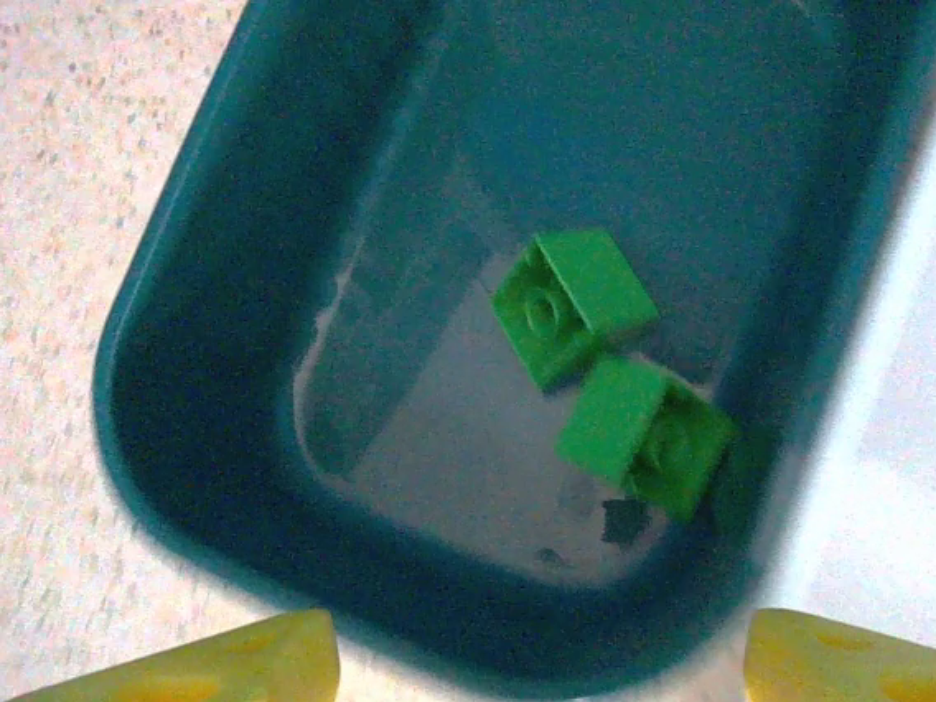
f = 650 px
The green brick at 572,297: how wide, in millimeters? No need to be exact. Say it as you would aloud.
Forty-one millimetres.
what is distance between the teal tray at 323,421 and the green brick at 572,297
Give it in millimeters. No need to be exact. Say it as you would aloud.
Ninety-six millimetres.
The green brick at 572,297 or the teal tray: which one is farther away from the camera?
The teal tray.
